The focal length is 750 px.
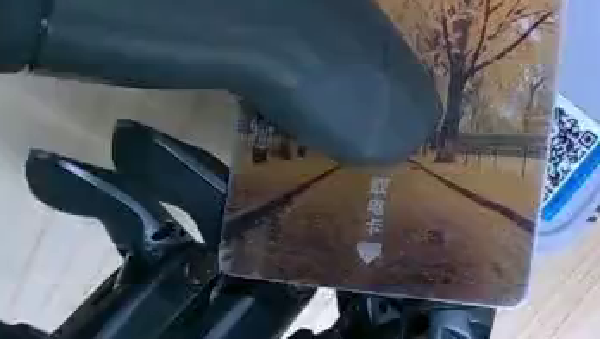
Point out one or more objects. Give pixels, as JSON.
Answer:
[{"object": "card", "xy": [483, 178]}]

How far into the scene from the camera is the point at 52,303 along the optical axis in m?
0.205

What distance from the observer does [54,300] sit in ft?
0.670

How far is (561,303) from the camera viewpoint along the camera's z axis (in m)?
0.194

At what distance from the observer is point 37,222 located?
197mm

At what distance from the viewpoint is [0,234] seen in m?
0.198
